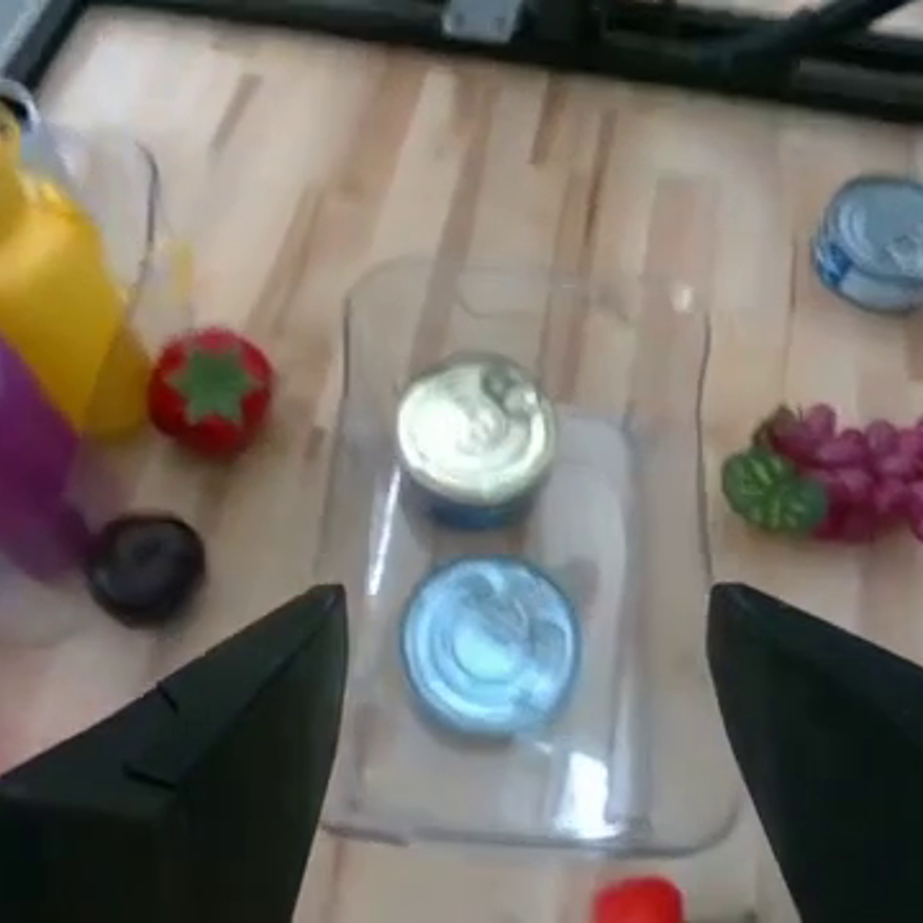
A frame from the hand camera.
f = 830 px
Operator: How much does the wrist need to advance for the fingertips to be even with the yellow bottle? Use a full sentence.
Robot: Along the gripper's pointing direction, the yellow bottle lies ahead of the fingertips by 26.1 cm.
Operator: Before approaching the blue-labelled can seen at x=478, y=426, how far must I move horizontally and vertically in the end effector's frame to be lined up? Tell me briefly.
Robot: Go 0.1 cm to the left and 6.9 cm down.
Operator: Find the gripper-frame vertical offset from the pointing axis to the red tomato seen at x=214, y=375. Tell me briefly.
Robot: It's 4.4 cm down.
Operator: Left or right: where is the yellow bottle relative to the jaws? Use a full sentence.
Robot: To center on the yellow bottle, the arm must translate left.
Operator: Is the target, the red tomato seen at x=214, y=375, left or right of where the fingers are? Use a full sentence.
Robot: Relative to the end effector, the red tomato seen at x=214, y=375 falls on the left.
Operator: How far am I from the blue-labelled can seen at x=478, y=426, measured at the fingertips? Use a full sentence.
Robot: Right now, the blue-labelled can seen at x=478, y=426 is 31.7 cm from the gripper tips.
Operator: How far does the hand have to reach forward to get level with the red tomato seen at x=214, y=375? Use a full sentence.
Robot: Ignoring sideways offset, the red tomato seen at x=214, y=375 is ahead of the fingertips along the approach axis by 31.8 cm.
